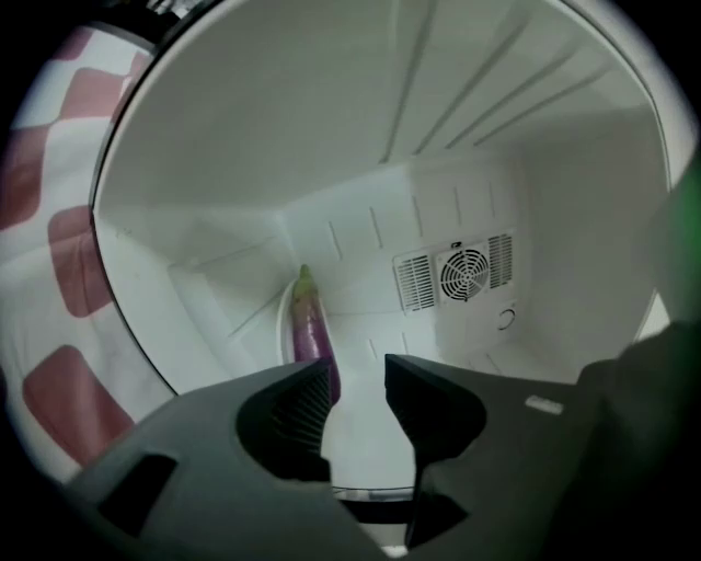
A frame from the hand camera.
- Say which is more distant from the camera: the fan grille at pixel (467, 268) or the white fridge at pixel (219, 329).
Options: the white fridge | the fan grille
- the fan grille
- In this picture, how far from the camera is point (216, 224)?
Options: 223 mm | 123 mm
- 123 mm
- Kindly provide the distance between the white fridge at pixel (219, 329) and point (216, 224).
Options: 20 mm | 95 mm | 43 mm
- 95 mm
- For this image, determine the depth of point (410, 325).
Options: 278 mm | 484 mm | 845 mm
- 278 mm
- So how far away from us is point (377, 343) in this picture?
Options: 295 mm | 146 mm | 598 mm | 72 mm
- 295 mm
